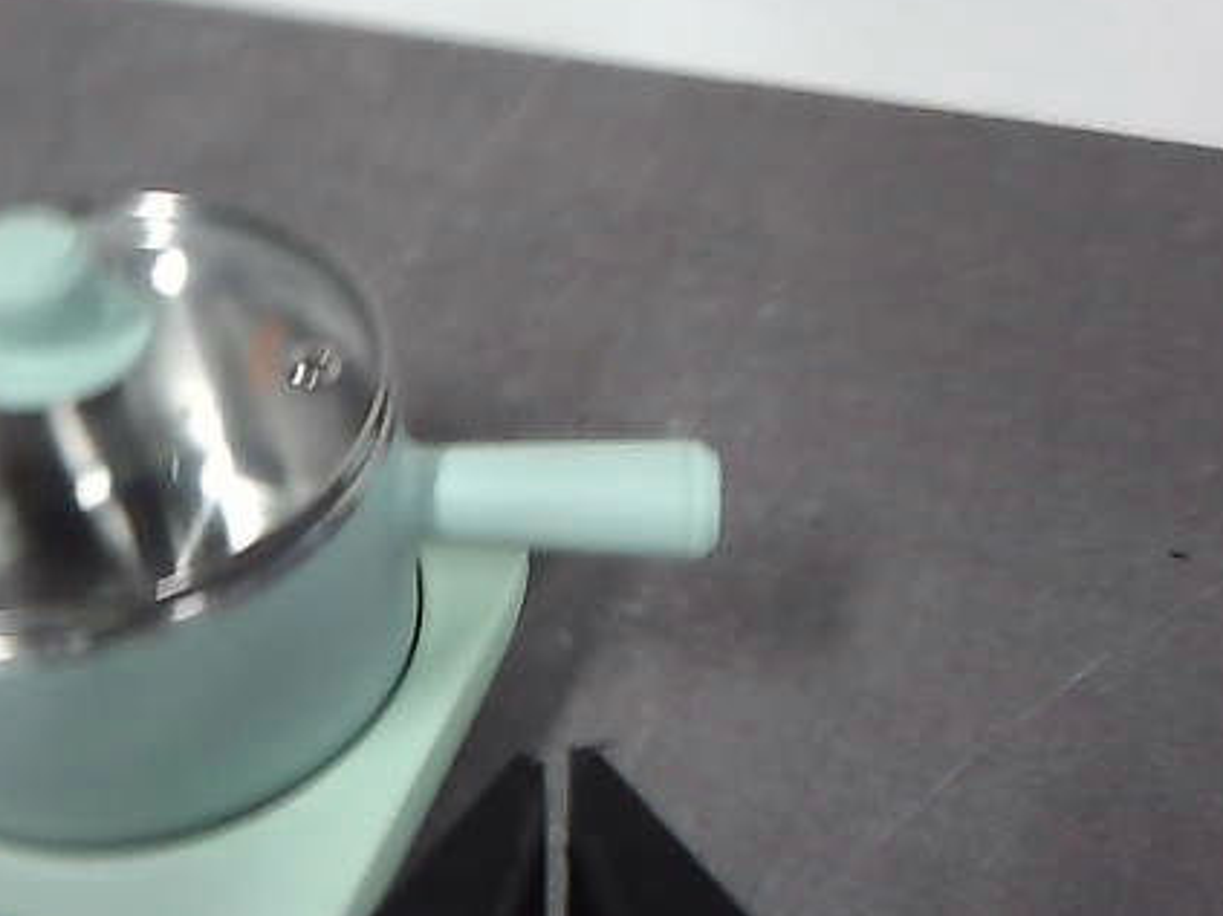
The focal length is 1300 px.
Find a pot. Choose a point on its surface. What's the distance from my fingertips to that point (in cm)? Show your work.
Where the fingertips would meet: pixel (559, 796), depth ≈ 12.3 cm
Pot: pixel (85, 489), depth ≈ 31.9 cm
Forward = object depth - fingertip depth = 31.9 - 12.3 = 19.6 cm
Right of the fingertips ≈ -11.4 cm
Down from the fingertips ≈ -2.8 cm
Straight-line distance = √(forward² + right² + down²) = √(19.6² + (-11.4)² + (-2.8)²) = 22.8 cm
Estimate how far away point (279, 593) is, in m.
0.293
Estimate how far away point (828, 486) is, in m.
0.500
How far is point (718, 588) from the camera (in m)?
0.466
